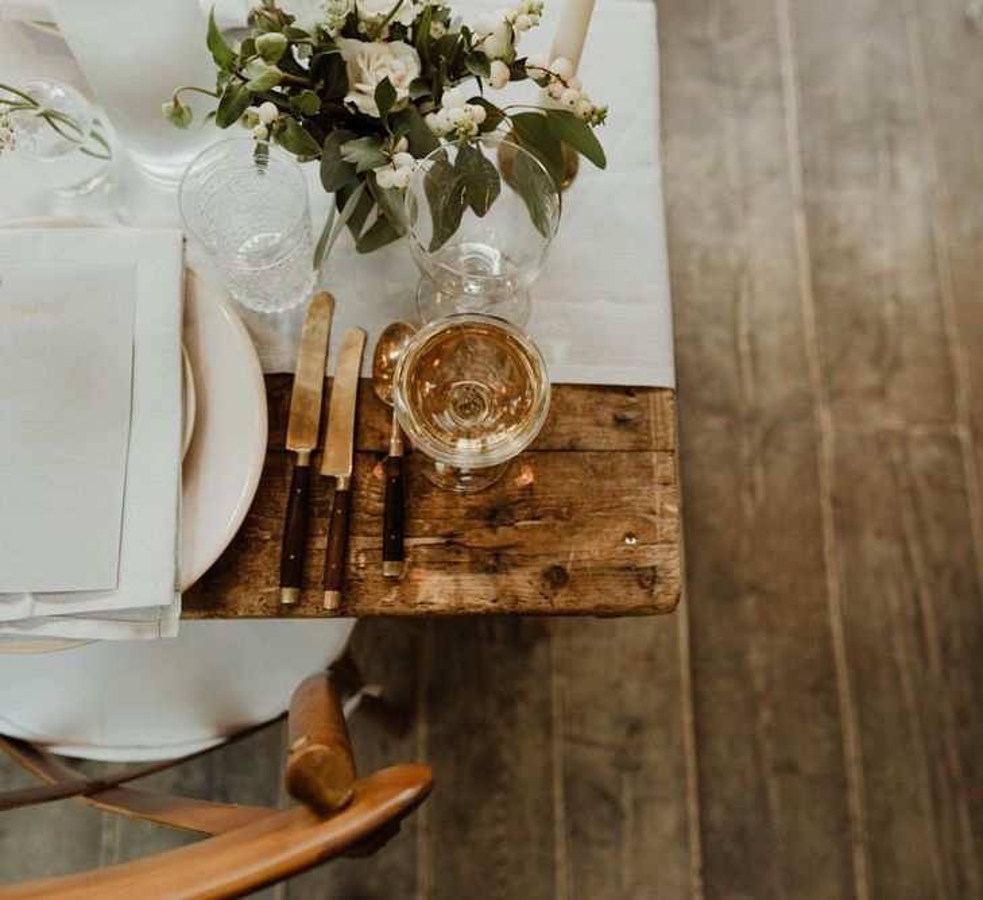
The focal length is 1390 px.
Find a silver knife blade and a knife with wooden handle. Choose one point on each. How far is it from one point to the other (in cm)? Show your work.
Silver knife blade: pixel (310, 375), depth ≈ 96.8 cm
Knife with wooden handle: pixel (305, 440), depth ≈ 95.9 cm
Difference in the image plane ≈ 4.5 cm
Depth difference = 96.8 - 95.9 = 0.9 cm
Total distance = √(difference in the image plane² + depth difference²) = √(4.5² + 0.9²) = 4.6 cm
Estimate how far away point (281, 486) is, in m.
0.963
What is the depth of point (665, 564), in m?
0.966
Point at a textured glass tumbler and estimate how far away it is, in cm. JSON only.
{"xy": [252, 221], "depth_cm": 97.9}
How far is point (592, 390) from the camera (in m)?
0.994
